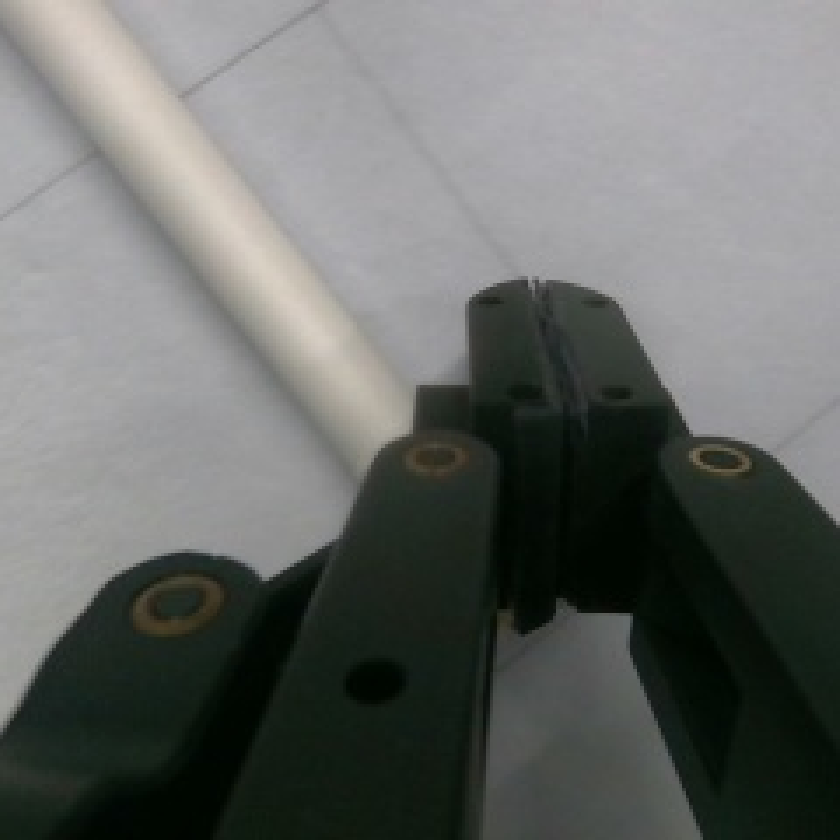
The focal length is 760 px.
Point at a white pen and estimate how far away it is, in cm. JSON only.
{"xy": [215, 218], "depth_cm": 10.7}
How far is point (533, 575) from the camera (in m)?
0.084
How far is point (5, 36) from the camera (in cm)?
10.7
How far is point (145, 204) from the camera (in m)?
0.106
